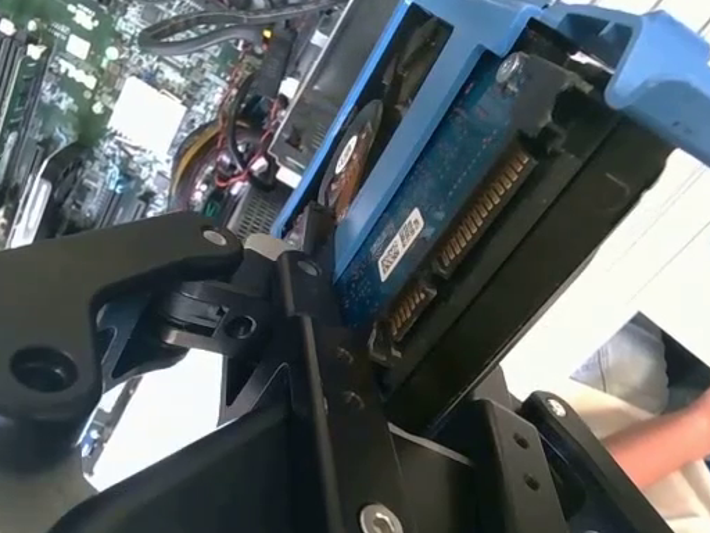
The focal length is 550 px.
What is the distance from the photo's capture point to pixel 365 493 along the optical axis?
69 millimetres

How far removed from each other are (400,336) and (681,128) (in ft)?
0.194

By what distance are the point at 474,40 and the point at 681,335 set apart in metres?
0.649

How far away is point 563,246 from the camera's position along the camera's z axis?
9.3 cm

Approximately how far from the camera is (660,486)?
0.685 m

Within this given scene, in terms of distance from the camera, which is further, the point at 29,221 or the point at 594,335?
the point at 594,335

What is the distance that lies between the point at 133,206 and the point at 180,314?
367 mm

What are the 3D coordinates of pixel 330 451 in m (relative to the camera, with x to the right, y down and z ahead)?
(-0.003, 0.025, 0.072)

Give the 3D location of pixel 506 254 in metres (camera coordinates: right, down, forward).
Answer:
(0.027, -0.002, 0.097)

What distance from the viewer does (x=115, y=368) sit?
0.096 metres

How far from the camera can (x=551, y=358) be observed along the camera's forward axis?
21.01 inches

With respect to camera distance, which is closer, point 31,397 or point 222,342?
point 31,397

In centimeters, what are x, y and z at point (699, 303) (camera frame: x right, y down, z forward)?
(38.7, 4.1, 61.6)

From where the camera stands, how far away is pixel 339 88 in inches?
10.45

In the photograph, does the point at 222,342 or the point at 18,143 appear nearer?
the point at 222,342

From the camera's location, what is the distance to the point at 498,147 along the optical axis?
10.0 centimetres

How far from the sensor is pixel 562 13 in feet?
0.328

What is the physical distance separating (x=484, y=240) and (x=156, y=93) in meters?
0.357

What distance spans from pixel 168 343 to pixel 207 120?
0.333 m

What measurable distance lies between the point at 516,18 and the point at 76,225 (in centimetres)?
42.7

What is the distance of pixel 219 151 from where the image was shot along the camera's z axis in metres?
0.358

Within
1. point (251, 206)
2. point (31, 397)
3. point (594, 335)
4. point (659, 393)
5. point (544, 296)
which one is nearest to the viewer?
point (31, 397)

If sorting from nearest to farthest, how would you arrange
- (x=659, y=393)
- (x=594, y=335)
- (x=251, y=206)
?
1. (x=251, y=206)
2. (x=594, y=335)
3. (x=659, y=393)
